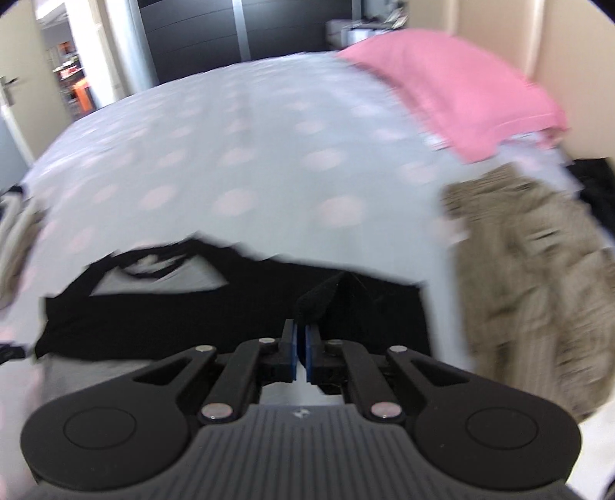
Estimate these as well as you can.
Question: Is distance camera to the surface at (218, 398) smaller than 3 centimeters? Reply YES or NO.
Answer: NO.

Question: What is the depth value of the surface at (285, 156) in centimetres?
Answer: 53.8

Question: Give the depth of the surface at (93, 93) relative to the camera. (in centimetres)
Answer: 244.5

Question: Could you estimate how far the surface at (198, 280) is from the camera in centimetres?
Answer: 35.3

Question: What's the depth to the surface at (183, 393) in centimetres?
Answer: 6.4

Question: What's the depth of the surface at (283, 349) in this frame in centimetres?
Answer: 10.3

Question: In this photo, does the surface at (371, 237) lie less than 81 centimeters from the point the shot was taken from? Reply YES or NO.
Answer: YES.

